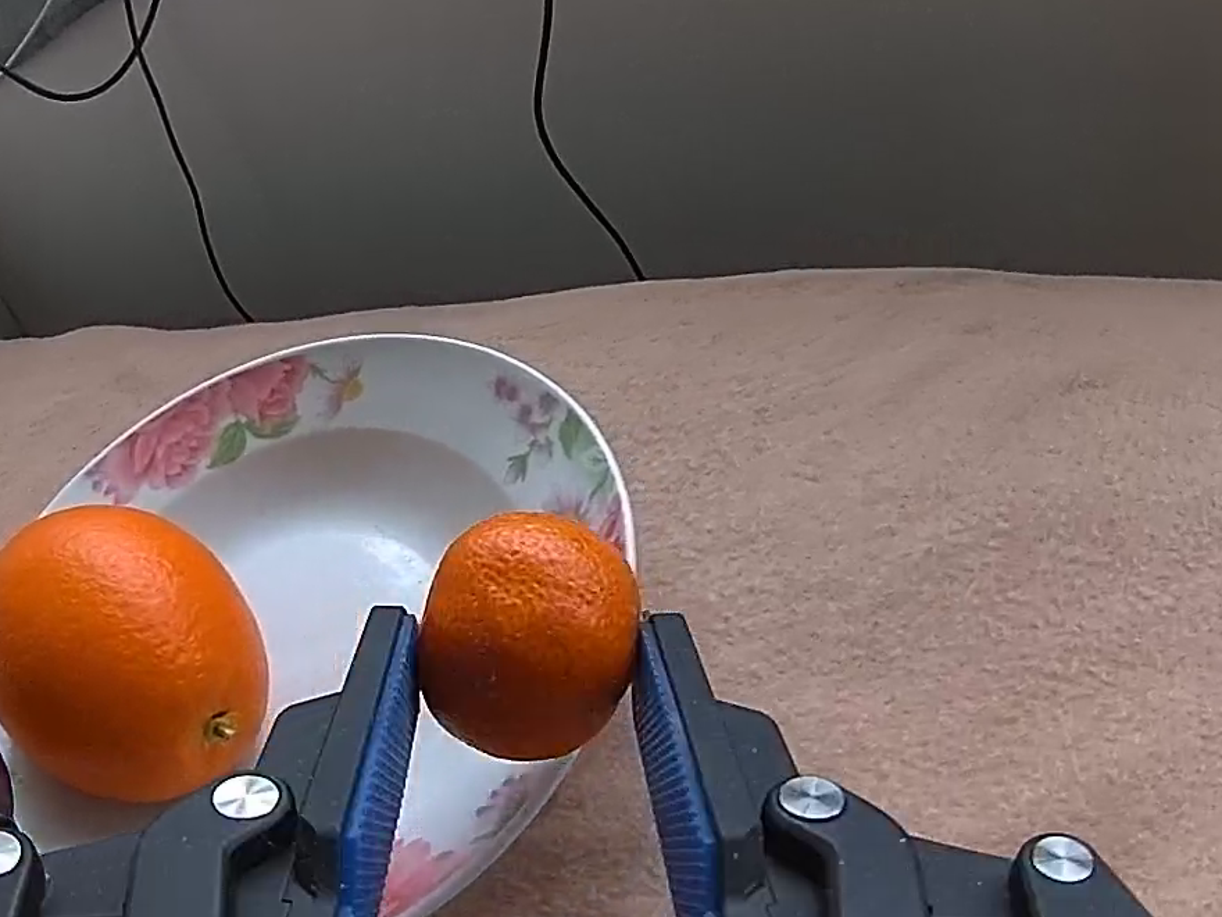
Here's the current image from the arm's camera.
Input: With left and right reversed by mistake, which of the mandarin seen at (529, 634) or the big orange seen at (117, 648) would be picked as 'the one on the left'? Format: JSON
Output: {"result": "the mandarin"}
Input: Counting the mandarin seen at (529, 634) and the big orange seen at (117, 648), how many lie further right in the image than the big orange seen at (117, 648): one or none? Format: JSON
Output: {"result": "one"}
Input: Relative to the white floral plate seen at (374, 375), is steering to the left a move toward or away from it? Format: JSON
Output: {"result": "toward"}
